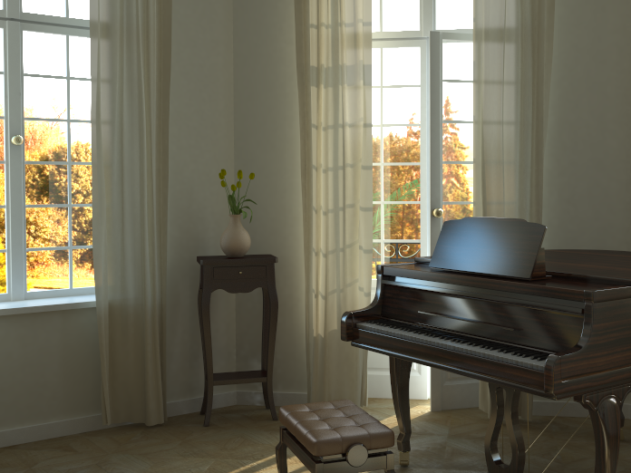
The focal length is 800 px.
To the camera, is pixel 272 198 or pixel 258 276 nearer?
pixel 258 276

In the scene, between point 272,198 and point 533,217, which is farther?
point 272,198

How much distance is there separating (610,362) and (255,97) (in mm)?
3399

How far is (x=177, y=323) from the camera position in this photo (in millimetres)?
5755

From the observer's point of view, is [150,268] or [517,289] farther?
[150,268]

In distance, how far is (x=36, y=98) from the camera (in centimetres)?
548

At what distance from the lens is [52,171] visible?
5.56 metres

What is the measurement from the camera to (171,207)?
18.7 ft

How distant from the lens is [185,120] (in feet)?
18.7

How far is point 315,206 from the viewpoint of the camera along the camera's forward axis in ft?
18.5

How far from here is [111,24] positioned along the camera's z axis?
5.22 meters

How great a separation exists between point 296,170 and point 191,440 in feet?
6.52

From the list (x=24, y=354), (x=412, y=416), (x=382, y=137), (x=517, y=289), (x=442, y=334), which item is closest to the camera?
(x=517, y=289)

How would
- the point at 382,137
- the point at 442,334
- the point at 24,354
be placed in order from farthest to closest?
the point at 382,137, the point at 24,354, the point at 442,334

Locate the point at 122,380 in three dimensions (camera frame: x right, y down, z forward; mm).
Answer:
(-1265, 945, 5440)

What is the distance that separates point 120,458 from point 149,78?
7.88 ft

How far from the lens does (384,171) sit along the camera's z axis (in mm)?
6017

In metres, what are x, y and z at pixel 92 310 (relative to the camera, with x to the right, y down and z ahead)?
(-1.46, 0.48, 5.43)

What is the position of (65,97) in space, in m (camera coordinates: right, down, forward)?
(-1.70, -0.95, 5.58)

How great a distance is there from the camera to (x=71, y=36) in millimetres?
5576

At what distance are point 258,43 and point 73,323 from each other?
2.32 metres

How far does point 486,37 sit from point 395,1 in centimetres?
95

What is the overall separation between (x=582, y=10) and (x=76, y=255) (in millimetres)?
3861
